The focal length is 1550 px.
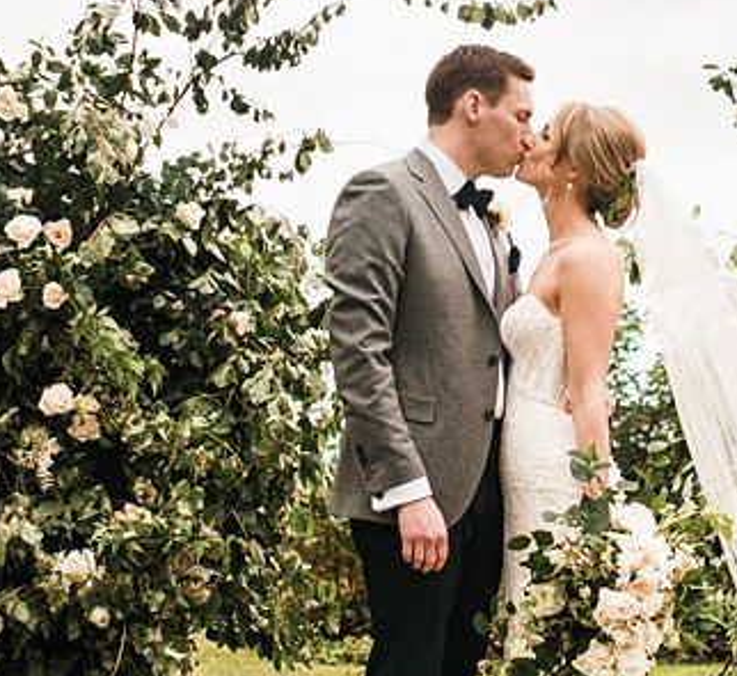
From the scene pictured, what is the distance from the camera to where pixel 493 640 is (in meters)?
4.31

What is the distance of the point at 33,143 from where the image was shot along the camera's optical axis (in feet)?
14.8

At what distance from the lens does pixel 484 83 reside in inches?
157

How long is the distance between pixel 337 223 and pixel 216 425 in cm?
93

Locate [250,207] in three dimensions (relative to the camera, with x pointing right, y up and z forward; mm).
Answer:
(-361, 395, 4769)

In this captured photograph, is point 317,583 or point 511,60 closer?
point 511,60

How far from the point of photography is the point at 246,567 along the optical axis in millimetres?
4551

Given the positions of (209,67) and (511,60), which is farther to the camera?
(209,67)

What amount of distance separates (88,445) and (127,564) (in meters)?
0.42

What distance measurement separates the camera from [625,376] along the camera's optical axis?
8089 mm

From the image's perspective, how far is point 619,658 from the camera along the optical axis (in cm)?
329

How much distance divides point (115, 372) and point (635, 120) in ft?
4.99

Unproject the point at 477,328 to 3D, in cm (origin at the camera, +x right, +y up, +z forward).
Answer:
(27, 2, 383)

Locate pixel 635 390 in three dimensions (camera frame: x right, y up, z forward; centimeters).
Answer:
(145, -29, 846)

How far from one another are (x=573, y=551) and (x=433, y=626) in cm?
48

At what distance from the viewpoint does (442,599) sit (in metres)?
3.69

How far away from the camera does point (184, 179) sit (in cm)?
465

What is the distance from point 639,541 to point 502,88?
1.27 meters

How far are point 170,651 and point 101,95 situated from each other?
1641 millimetres

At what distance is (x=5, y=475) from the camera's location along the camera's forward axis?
169 inches
